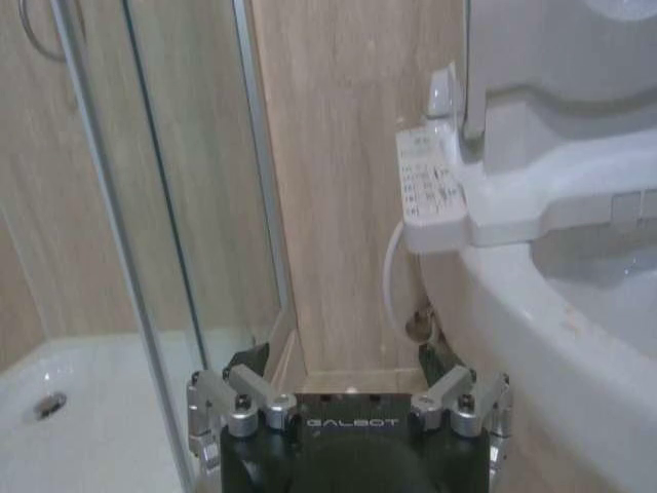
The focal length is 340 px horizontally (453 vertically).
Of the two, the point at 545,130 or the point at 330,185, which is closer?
the point at 545,130

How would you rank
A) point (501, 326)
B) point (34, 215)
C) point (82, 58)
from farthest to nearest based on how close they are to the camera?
point (34, 215), point (82, 58), point (501, 326)

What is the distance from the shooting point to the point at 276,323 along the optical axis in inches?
37.09

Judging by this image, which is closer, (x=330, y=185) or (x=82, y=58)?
(x=82, y=58)

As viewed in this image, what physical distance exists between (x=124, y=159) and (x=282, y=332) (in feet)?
1.92

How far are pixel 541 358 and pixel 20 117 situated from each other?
130.2 cm

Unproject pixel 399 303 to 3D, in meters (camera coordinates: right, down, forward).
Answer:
(0.177, 0.096, 0.828)

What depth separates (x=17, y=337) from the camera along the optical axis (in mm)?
1016

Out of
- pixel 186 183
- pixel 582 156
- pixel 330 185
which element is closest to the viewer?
pixel 582 156

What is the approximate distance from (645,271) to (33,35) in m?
1.34

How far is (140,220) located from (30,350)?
929mm

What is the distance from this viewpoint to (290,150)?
84.5 centimetres

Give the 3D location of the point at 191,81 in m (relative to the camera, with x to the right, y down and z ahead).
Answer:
(-0.255, -0.238, 0.619)

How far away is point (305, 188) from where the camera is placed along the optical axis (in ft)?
2.81

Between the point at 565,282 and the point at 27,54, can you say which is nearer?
the point at 565,282

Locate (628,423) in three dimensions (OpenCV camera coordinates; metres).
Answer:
(0.192, 0.082, 0.209)

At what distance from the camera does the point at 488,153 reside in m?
0.46

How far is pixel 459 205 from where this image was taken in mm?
342

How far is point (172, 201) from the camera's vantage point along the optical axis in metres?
0.54

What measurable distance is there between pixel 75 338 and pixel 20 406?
269 mm

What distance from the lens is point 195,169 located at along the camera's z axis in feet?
2.05

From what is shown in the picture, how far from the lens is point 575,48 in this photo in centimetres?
39.7

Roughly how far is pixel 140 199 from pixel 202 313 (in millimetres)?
226
